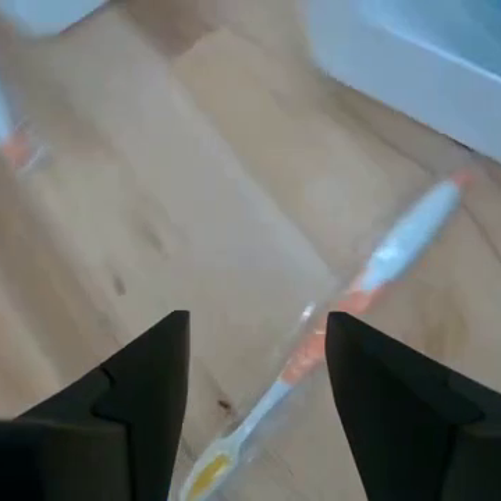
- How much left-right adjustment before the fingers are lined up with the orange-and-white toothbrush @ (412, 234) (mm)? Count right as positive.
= +73
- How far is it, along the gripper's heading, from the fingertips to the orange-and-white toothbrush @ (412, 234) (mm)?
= 86
